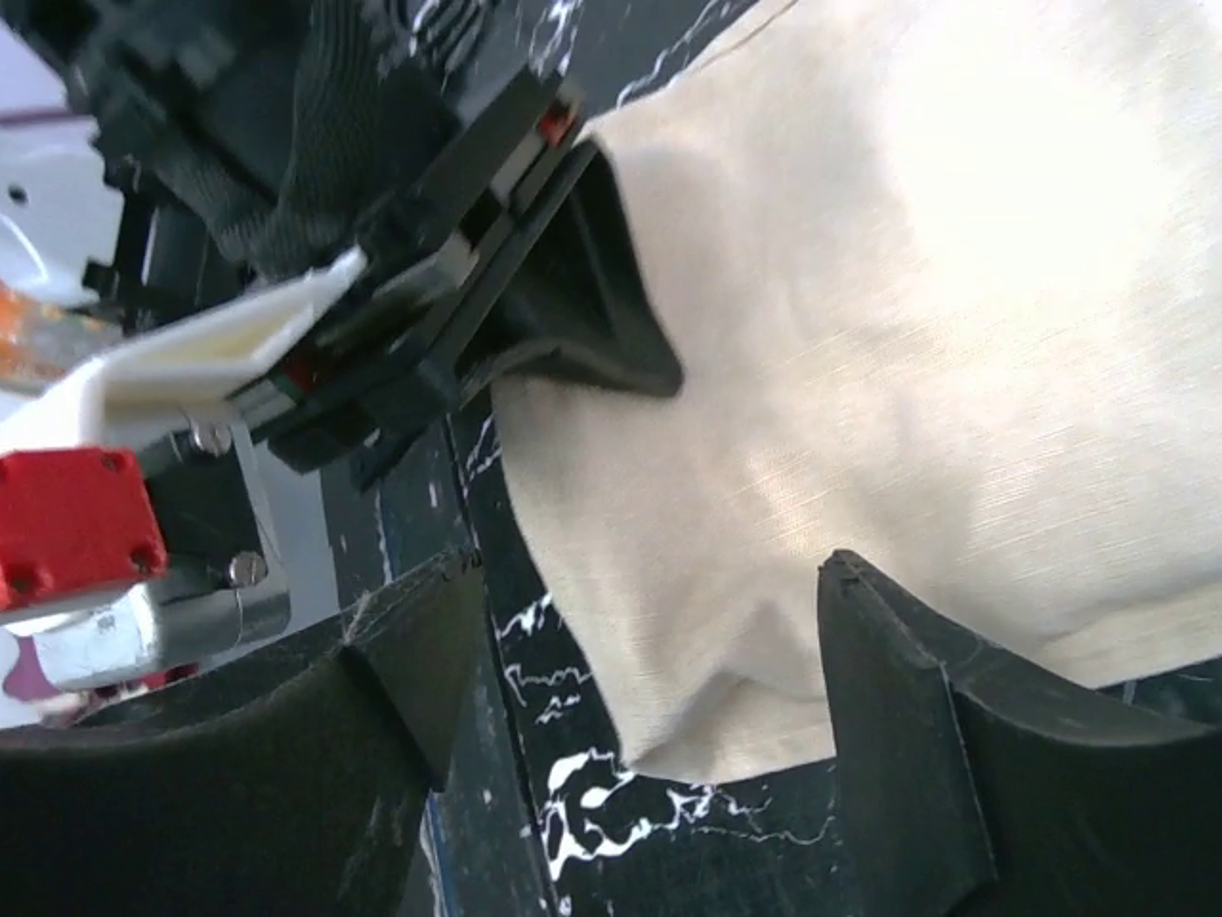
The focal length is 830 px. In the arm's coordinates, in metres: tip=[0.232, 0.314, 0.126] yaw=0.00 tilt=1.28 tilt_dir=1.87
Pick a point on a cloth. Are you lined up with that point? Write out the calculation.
Cloth: pixel (1064, 239)
Spot straight below the gripper: (926, 610)
Error right in the image ≈ 0.050 m
Error up in the image ≈ 0.091 m
Image right, in the arm's axes = (cos(yaw), sin(yaw)) = (cos(0.00), sin(0.00)) = (1.000, 0.000)
Image up, in the arm's axes = (-sin(yaw), cos(yaw)) = (0.000, 1.000)
Move = error right × image right + error up × image up = 0.050 × (1.000, 0.000) + 0.091 × (0.000, 1.000) = (0.050, 0.091) m
New position = tip + move = (0.232, 0.314) + (0.050, 0.091) = (0.282, 0.405) m
Length of the move = √(0.050² + 0.091²) = 0.104 m
Lined up (within 0.02 m)? 0.104 ≥ 0.02, so no
